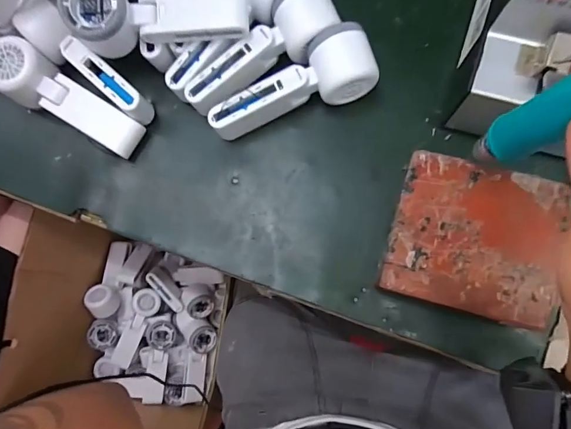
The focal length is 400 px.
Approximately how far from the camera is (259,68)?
407 millimetres

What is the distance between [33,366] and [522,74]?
0.800 m

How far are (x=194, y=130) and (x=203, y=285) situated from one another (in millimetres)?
478

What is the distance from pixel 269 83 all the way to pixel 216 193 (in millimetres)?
125

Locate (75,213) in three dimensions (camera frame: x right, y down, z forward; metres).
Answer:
(-0.227, 0.000, 0.431)

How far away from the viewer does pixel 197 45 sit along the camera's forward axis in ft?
1.324

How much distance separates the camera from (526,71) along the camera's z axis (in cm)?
32.7

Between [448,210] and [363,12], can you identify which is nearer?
[448,210]

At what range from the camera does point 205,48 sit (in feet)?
1.321

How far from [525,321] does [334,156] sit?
23.4 centimetres

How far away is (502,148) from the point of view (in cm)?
29.1

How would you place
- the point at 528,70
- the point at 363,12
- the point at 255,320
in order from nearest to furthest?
the point at 528,70 < the point at 363,12 < the point at 255,320

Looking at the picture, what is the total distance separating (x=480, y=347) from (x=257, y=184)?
0.274m

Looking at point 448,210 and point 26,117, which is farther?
point 26,117

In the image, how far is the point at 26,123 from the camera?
1.490 feet

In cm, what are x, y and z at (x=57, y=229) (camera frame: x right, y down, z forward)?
(-39.1, 2.7, 68.3)

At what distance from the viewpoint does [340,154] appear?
0.424m

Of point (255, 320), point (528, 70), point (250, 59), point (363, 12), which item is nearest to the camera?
point (528, 70)

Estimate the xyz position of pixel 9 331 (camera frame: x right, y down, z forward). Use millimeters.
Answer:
(-434, 184, 614)

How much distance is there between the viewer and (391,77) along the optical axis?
0.431 metres

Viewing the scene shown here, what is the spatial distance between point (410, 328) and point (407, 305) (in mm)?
22

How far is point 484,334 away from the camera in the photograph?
0.375 metres

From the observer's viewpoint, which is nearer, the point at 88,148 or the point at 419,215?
the point at 419,215
